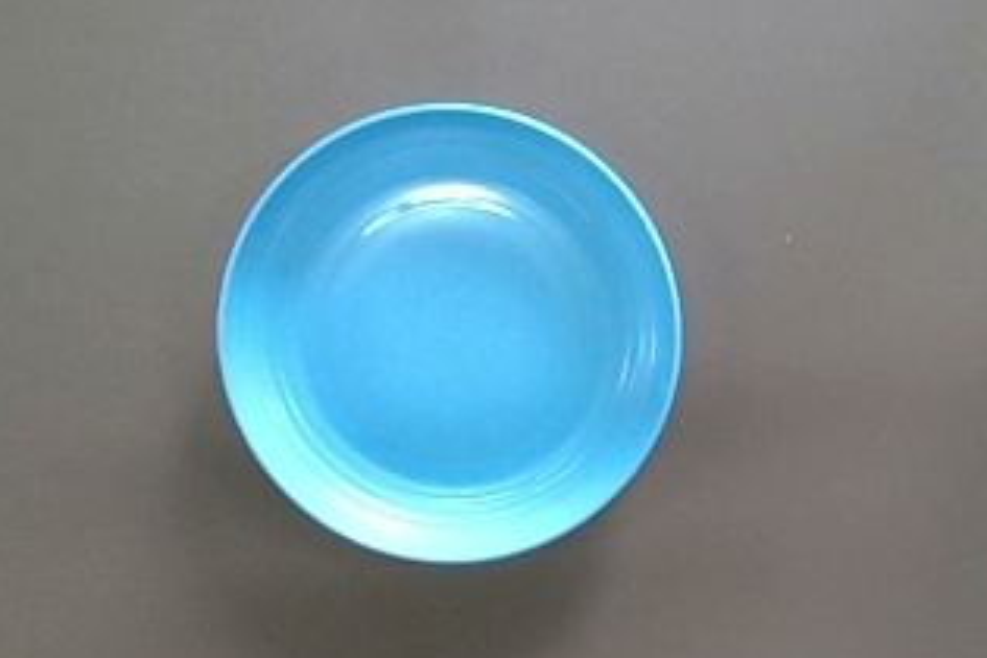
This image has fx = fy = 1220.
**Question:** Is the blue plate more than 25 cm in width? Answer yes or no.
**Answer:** no

